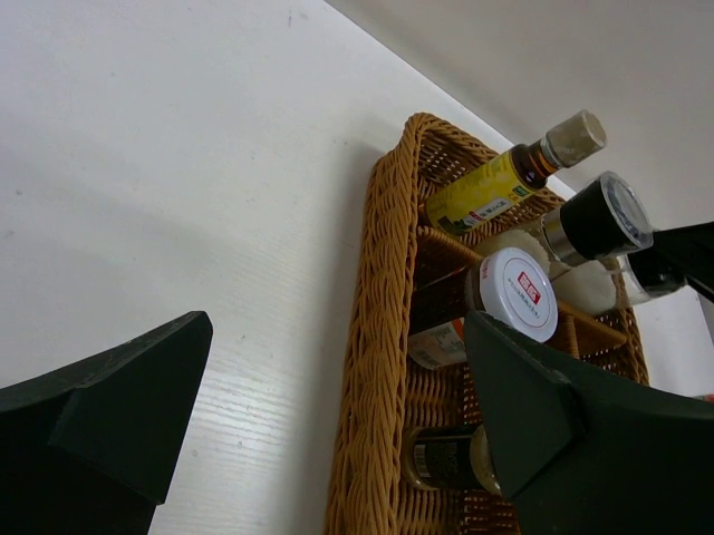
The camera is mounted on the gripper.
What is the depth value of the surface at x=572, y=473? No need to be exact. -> 8 cm
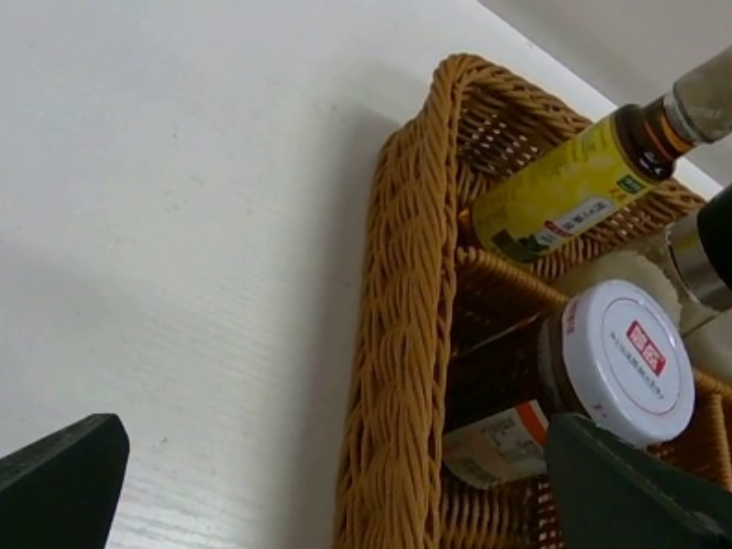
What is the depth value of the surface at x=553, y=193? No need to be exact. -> 33 cm
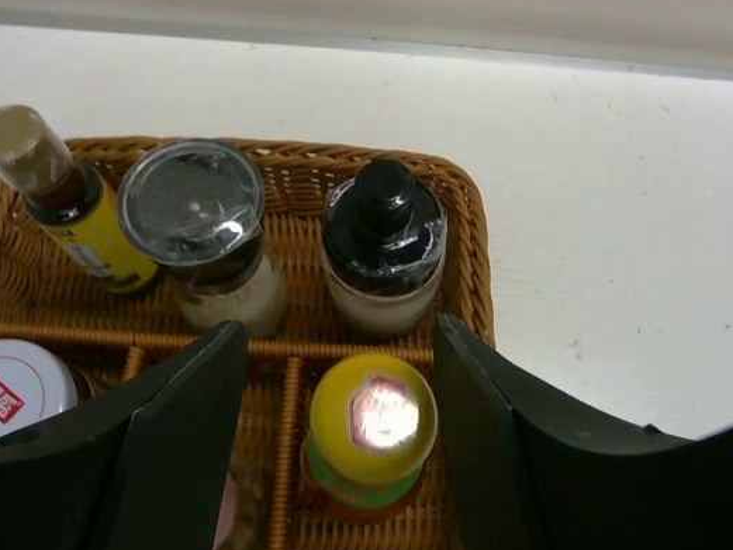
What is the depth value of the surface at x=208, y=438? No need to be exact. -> 11 cm
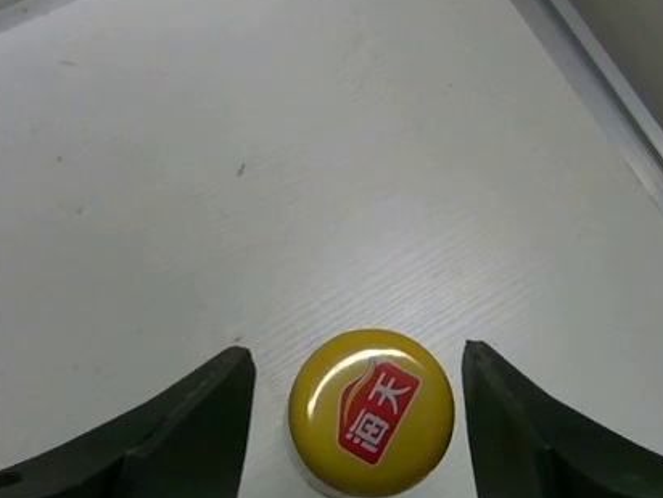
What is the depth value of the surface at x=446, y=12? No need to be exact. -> 37 cm
